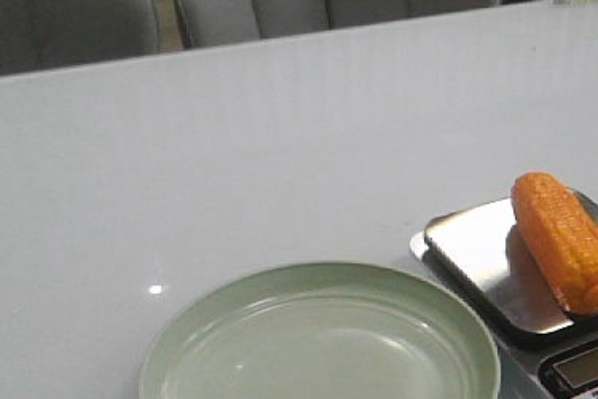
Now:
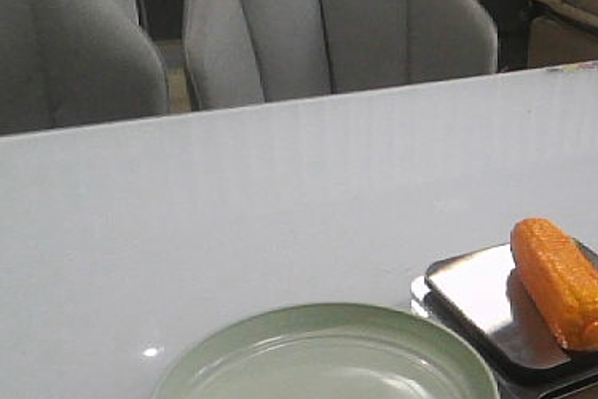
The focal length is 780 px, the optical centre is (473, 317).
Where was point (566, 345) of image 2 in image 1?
[568, 308]
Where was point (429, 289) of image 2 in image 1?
[428, 247]
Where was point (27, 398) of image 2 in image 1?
[20, 362]
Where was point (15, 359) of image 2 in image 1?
[6, 321]
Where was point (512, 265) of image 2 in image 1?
[513, 222]
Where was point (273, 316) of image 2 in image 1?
[268, 277]
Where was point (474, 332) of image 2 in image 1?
[474, 293]
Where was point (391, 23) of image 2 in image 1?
out of view
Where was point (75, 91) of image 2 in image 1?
[63, 27]
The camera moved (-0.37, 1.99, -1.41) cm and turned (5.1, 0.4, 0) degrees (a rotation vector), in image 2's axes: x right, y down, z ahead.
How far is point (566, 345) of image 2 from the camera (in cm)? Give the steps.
Same point in image 1: (568, 308)
Lens distortion: small
With the camera's turn undone = (568, 308) rotated by (-5.1, -0.4, 0) degrees = (563, 378)
Disparity in y = 378 - 345 = 33 px
Pixels from centre = 378 - 317 = 61 px
Depth = (focal length · move down - pixels from centre · move ahead) / disparity = (780 · 1.99 - 61 · (-1.41)) / 33 = (1552.2 - (-86.01)) / 33 = 1638.21 / 33 = 49.6 cm
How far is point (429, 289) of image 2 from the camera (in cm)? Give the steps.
Same point in image 1: (428, 247)
Lens distortion: small
With the camera's turn undone = (428, 247) rotated by (-5.1, -0.4, 0) degrees = (423, 317)
Disparity in y = 317 - 289 = 28 px
Pixels from centre = 317 - 317 = 0 px
Depth = (focal length · move down - pixels from centre · move ahead) / disparity = (780 · 1.99 - 0 · (-1.41)) / 28 = (1552.2 - 0) / 28 = 1552.2 / 28 = 55.4 cm
